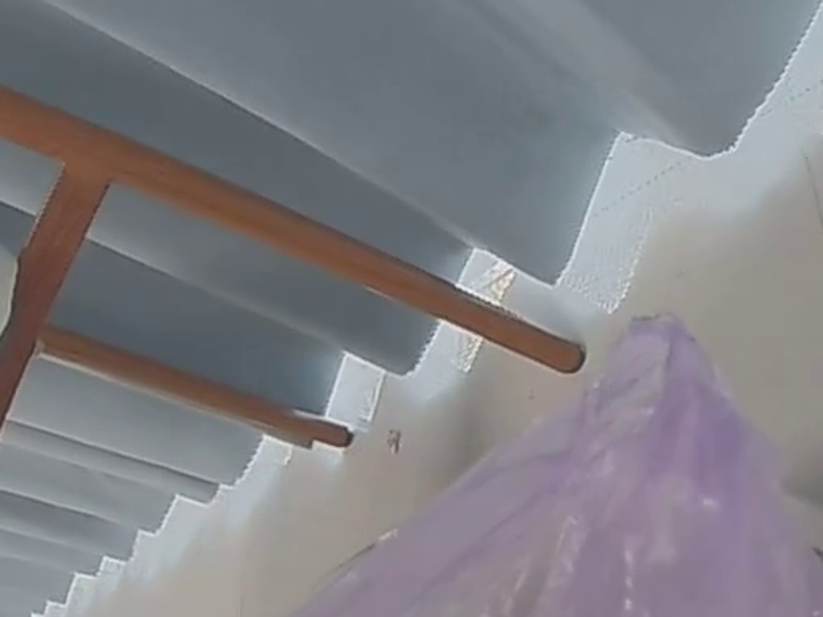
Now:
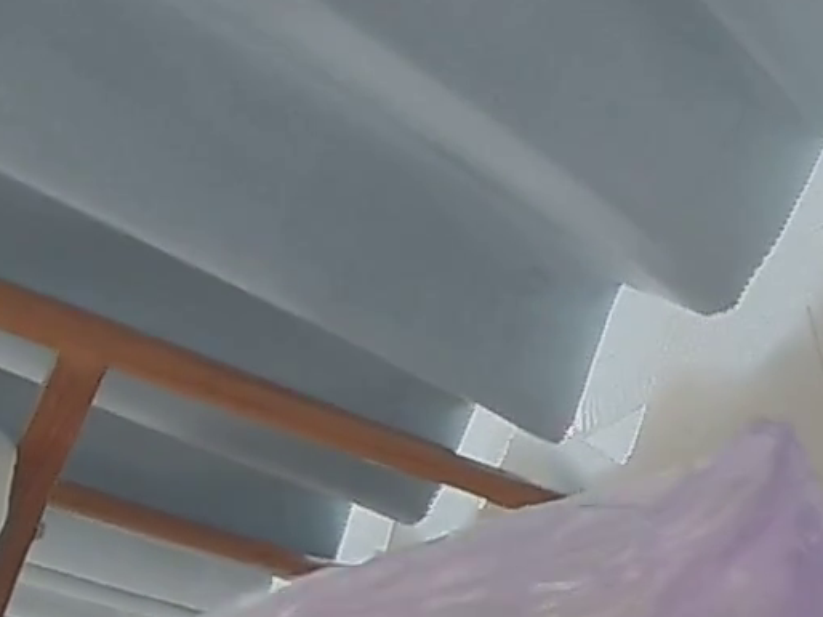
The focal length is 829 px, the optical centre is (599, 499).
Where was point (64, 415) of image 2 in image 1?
[68, 226]
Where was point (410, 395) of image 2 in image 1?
[411, 227]
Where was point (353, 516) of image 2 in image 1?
[344, 367]
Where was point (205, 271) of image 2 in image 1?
[213, 93]
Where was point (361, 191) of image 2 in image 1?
[368, 22]
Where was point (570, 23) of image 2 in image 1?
out of view
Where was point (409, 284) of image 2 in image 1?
[412, 117]
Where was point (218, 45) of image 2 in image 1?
out of view
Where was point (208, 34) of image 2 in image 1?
out of view
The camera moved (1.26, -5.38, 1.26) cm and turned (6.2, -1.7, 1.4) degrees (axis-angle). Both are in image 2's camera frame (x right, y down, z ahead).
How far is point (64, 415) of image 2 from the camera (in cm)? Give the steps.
Match in image 1: (68, 226)
Lens distortion: too large to triangulate
Depth by eye ≈ 42.2 cm
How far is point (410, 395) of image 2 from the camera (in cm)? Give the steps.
Match in image 1: (411, 227)
Lens distortion: too large to triangulate
Depth by eye ≈ 67.5 cm
